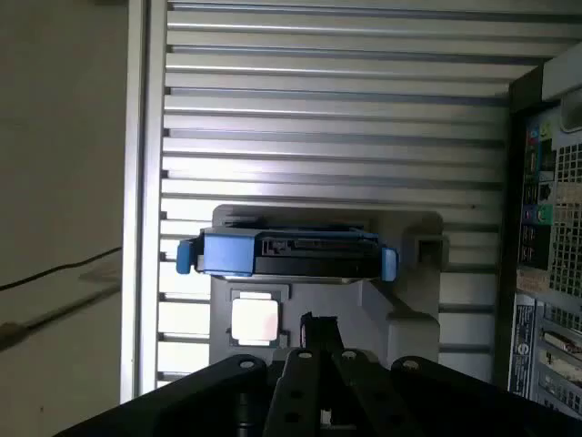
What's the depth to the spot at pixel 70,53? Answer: approx. 109.8 cm
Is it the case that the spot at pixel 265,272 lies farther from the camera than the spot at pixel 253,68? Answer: no
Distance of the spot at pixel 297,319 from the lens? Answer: approx. 33.8 cm
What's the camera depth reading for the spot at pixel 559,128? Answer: approx. 27.7 cm
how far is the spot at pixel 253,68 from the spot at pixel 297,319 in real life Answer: approx. 23.9 cm
